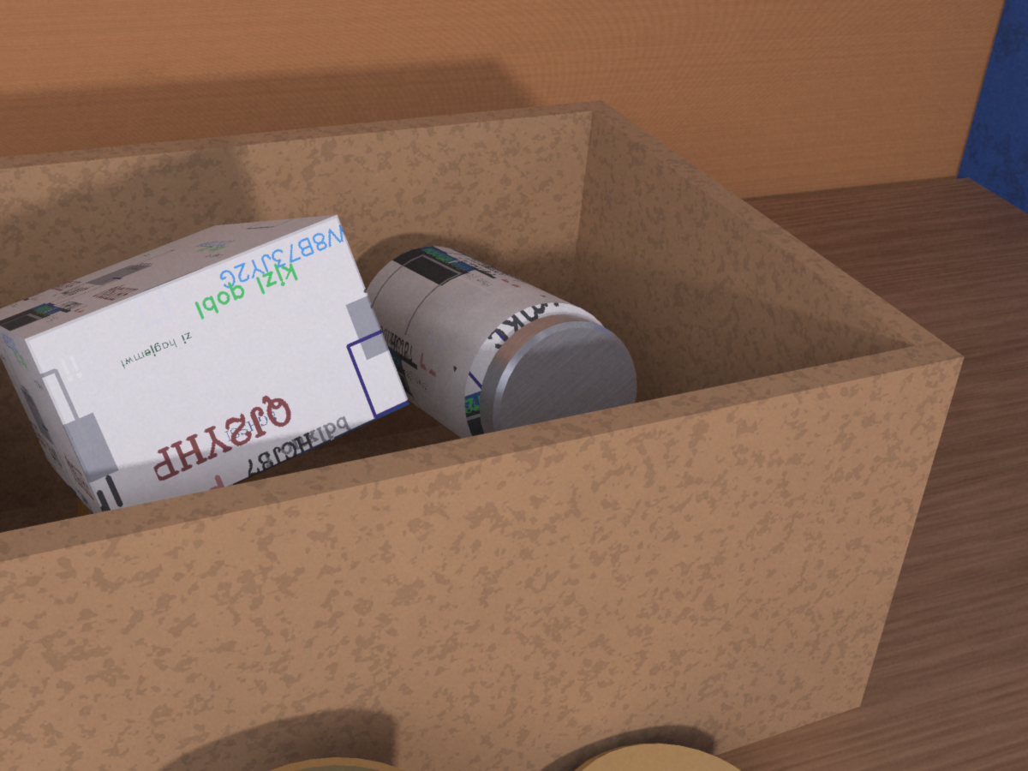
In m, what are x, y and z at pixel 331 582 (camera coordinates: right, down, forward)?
(-0.054, 0.058, 0.406)

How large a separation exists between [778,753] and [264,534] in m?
0.262

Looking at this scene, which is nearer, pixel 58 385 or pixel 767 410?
pixel 58 385

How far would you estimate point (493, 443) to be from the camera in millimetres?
415

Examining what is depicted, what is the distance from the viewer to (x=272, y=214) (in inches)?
24.28

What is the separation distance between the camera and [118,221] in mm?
585

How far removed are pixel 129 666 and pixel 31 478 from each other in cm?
27.0

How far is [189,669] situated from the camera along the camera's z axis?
39.8 cm

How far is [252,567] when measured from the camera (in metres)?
0.389

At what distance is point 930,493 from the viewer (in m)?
0.714

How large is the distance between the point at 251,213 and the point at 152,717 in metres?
0.273

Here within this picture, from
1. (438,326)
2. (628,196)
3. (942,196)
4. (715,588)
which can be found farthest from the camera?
(942,196)

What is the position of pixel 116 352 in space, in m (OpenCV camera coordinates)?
(-0.116, -0.010, 0.403)

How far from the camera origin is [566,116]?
661mm

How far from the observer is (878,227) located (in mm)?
999

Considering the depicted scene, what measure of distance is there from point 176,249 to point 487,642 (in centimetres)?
19.6

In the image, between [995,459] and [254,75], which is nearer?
[995,459]
